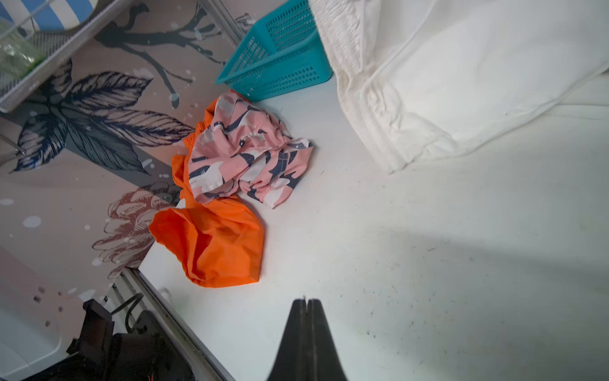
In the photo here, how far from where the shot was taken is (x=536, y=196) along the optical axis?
7.81 inches

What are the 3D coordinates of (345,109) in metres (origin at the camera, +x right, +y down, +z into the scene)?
(0.048, -0.088, 0.253)

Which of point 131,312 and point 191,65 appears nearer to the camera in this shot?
point 131,312

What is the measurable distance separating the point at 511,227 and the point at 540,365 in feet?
0.32

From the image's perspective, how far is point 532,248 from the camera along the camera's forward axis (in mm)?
183

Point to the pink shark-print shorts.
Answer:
(251, 154)

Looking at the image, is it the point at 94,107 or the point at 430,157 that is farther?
the point at 94,107

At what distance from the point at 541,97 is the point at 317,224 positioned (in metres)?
0.27

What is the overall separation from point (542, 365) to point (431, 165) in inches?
7.19

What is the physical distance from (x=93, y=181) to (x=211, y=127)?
0.31m

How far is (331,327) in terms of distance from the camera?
23.1cm

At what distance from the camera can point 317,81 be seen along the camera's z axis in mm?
479

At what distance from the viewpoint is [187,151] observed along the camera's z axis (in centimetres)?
63.4

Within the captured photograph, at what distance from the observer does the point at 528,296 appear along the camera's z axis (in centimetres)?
17.1

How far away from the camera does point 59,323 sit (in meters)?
0.24

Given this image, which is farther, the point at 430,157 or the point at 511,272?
the point at 430,157

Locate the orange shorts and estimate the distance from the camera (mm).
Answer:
[214, 246], 330 mm

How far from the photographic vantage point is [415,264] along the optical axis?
22.2cm

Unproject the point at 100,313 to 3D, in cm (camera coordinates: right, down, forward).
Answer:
(-26.9, 15.4, 28.0)
